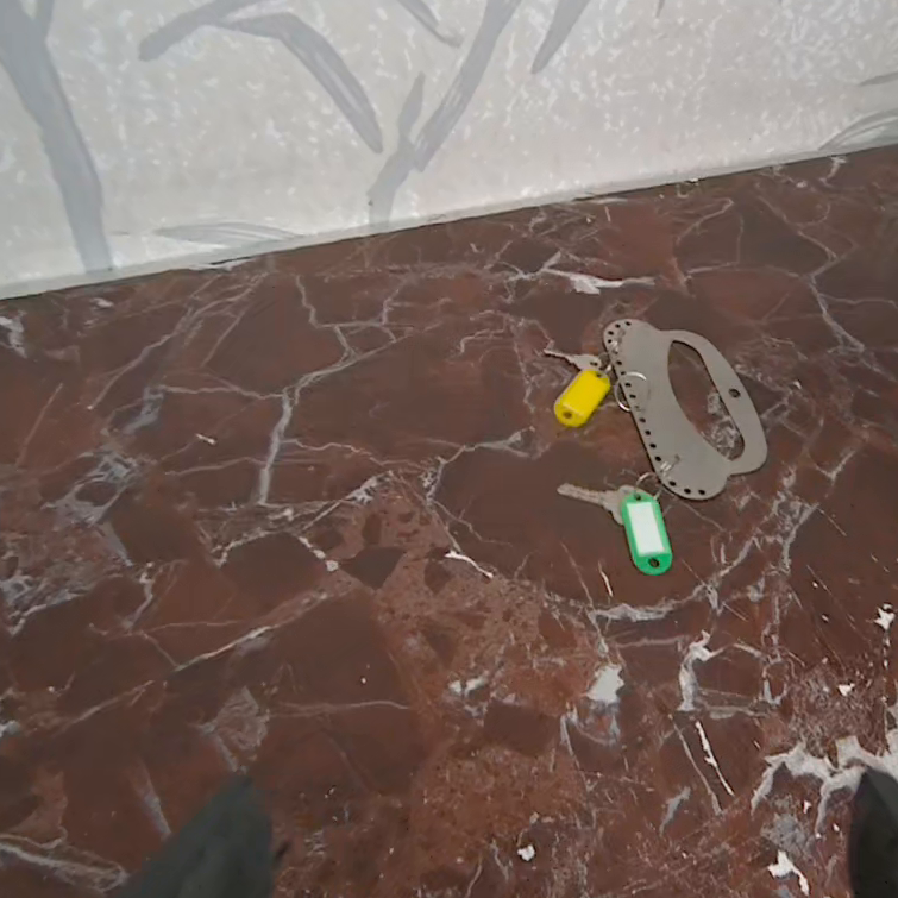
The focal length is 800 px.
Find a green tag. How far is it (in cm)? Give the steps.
Position in the image: (644, 517)
Edge pixels: (635, 490), (656, 573)
Size in pixels = sqrt((656 - 635)^2 + (573 - 490)^2) = 86 px
True size ≈ 4.5 cm
Depth = focal length * true size / size in pixels = 800 * 4.5 / 86 = 41.9 cm
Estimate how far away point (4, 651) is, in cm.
36.3
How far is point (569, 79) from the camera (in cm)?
65.9
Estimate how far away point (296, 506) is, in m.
0.433
